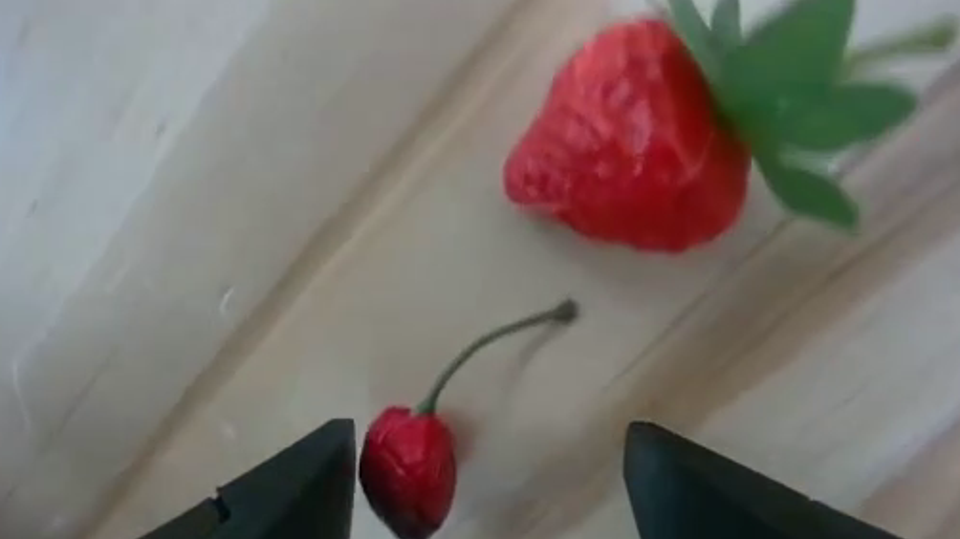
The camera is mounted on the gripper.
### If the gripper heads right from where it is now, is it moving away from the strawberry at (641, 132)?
No

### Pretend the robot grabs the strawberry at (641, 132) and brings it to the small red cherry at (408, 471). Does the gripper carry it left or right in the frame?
left

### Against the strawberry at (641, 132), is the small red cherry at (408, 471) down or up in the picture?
down

